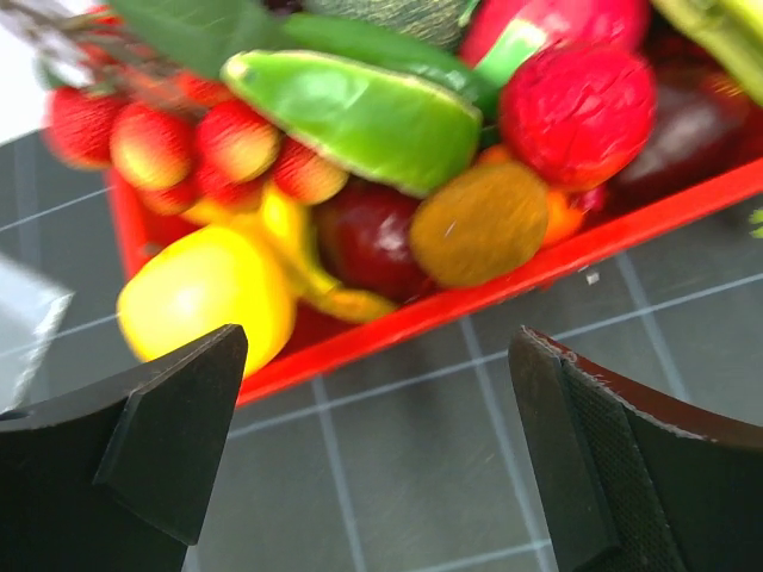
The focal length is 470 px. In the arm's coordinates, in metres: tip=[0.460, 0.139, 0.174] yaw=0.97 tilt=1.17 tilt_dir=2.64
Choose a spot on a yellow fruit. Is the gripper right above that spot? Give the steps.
Yellow fruit: pixel (203, 298)
Going straight down, the gripper lands at: (434, 380)
Gap right in the picture ≈ -0.084 m
Gap up in the picture ≈ 0.026 m
Picture right, in the arm's axes = (cos(yaw), sin(yaw)) = (cos(0.97), sin(0.97)) = (0.565, 0.825)
Picture up, in the arm's axes = (-sin(yaw), cos(yaw)) = (-0.825, 0.565)
Move = gap right × picture right + gap up × picture up = -0.084 × (0.565, 0.825) + 0.026 × (-0.825, 0.565) = (-0.069, -0.055) m
New position = tip + move = (0.460, 0.139) + (-0.069, -0.055) = (0.391, 0.084) m
Length of the move = √((-0.069)² + (-0.055)²) = 0.088 m
Lined up (within 0.02 m)? 0.088 ≥ 0.02, so no
